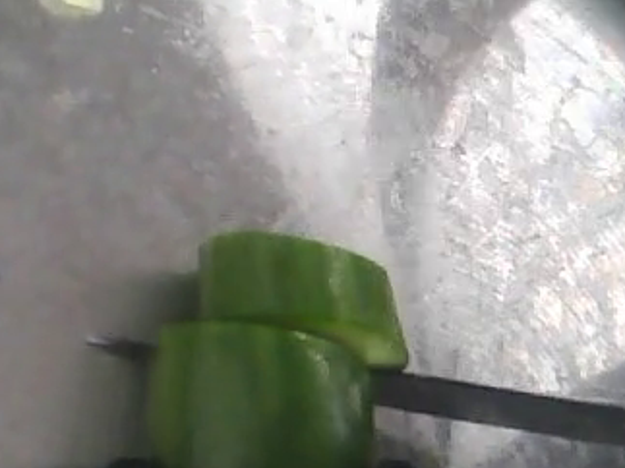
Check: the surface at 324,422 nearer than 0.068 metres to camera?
no
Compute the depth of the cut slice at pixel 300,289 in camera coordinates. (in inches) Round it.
The cut slice at pixel 300,289 sits about 5 inches away.
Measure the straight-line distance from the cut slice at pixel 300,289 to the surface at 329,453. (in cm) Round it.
~2 centimetres
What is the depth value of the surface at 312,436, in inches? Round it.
Estimated at 4 inches.
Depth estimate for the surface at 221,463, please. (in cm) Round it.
The surface at 221,463 sits about 11 centimetres away.
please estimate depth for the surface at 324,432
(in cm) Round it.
Somewhere near 11 centimetres.
